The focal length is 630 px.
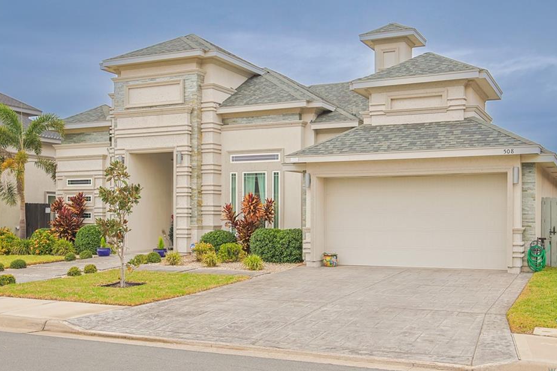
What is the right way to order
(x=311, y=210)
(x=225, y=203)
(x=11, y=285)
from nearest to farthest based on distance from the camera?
(x=11, y=285), (x=311, y=210), (x=225, y=203)

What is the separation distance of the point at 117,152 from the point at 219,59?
17.7ft

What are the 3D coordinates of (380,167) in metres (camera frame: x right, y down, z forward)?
(3.05, -0.54, 18.67)

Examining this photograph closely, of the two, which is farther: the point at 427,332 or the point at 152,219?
the point at 152,219

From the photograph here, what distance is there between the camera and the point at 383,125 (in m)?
20.2

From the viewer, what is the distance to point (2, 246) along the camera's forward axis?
24552 millimetres

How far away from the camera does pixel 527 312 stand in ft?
36.5

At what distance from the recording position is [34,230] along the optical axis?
94.9ft

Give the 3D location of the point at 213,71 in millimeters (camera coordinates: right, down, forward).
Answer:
(-2435, -4253, 23496)

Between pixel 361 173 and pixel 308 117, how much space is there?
4.54 metres

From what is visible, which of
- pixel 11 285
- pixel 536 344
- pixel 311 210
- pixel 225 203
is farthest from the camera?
pixel 225 203

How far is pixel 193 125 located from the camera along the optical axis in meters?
23.3

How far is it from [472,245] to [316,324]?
8753mm

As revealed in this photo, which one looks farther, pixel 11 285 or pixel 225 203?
pixel 225 203

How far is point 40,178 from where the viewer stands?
3164 cm

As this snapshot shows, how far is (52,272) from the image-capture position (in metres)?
18.9

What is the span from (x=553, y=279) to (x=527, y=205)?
2.48 m

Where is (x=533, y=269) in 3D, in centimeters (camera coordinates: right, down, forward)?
(693, 227, 1701)

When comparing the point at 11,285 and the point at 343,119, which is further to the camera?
the point at 343,119

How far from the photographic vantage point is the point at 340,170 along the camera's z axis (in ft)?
63.5

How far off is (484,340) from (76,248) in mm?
18251

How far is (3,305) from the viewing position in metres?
12.8

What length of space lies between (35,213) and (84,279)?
1390 cm
